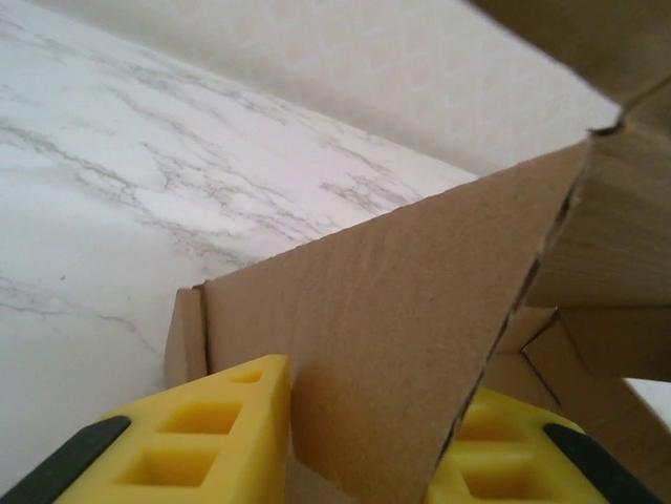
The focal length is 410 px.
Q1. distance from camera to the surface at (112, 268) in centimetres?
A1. ~21.9 cm

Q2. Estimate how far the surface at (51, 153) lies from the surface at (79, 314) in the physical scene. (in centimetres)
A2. ~12.7 cm

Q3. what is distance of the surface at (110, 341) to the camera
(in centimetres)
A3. ~19.0 cm

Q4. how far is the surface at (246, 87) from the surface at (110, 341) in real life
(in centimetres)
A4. ~36.3 cm

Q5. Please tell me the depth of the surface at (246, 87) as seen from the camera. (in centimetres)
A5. ~47.1 cm

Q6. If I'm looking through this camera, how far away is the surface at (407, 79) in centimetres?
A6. ~53.0 cm

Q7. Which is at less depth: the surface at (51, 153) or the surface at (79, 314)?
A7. the surface at (79, 314)

